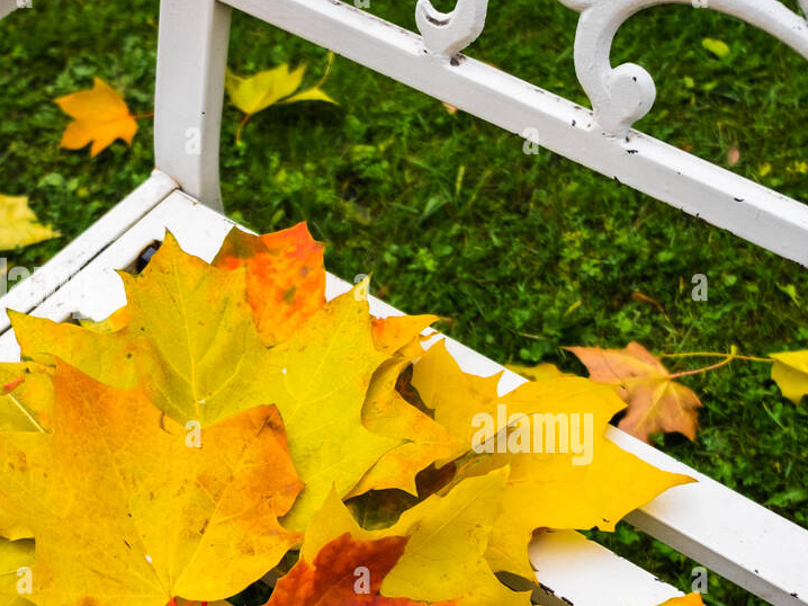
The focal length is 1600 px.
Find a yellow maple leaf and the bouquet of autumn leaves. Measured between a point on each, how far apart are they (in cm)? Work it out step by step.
Yellow maple leaf: pixel (234, 364), depth ≈ 80.7 cm
Bouquet of autumn leaves: pixel (341, 533), depth ≈ 74.5 cm
Gap across the image ≈ 10.3 cm
Depth gap = 80.7 - 74.5 = 6.2 cm
Straight-line distance = √(gap across the image² + depth gap²) = √(10.3² + 6.2²) = 12.0 cm
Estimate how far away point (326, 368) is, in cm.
79.6
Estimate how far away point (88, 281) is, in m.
0.954
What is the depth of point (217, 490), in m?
0.759
